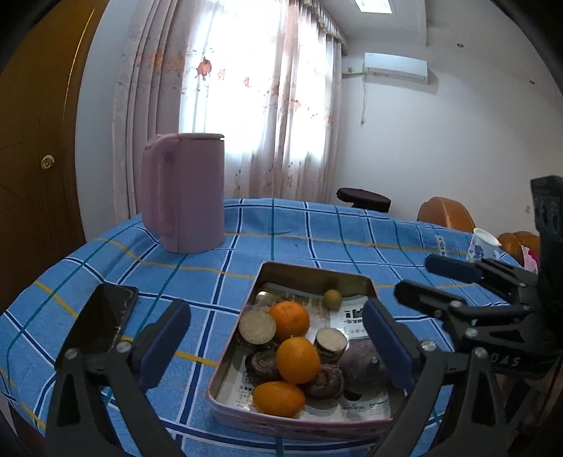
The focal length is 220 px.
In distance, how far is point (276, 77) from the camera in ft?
3.780

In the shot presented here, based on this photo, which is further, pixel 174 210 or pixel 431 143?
pixel 431 143

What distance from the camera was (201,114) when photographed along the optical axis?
885 mm

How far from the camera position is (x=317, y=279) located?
0.282 metres

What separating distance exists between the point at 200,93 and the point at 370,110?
2.185 m

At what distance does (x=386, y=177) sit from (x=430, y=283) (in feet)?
7.791

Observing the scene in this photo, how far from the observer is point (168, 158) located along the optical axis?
0.298 m

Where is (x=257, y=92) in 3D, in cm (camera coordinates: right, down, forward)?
(-11.3, -96.5, 115.5)

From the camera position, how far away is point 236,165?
125.6cm

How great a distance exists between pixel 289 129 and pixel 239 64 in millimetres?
682

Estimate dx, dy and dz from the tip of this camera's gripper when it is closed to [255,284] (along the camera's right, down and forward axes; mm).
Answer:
(-22, 17, 115)

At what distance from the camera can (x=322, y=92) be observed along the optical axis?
181.4cm

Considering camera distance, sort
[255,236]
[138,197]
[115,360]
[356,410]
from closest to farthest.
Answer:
[115,360] < [356,410] < [255,236] < [138,197]

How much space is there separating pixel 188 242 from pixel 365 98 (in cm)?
276.9

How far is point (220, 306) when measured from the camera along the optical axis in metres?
0.255

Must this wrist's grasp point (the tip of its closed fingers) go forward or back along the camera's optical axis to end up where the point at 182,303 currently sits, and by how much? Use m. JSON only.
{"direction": "back", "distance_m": 0.031}

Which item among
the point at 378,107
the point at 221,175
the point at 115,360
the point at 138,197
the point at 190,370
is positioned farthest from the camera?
the point at 378,107

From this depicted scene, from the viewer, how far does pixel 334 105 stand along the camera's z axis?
207.3 centimetres

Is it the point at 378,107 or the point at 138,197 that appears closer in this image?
the point at 138,197

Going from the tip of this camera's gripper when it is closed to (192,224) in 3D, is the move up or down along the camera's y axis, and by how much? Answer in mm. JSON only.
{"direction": "up", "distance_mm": 63}

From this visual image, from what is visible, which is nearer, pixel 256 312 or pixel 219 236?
pixel 256 312

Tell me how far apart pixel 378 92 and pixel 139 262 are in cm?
289.7

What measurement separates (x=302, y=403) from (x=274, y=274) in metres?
0.180

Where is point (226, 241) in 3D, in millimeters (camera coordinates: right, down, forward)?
(-99, 2, 433)

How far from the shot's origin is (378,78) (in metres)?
1.860

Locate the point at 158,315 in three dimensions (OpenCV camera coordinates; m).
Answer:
(-0.140, 0.090, 0.220)

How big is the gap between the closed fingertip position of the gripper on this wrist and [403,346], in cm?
8.2
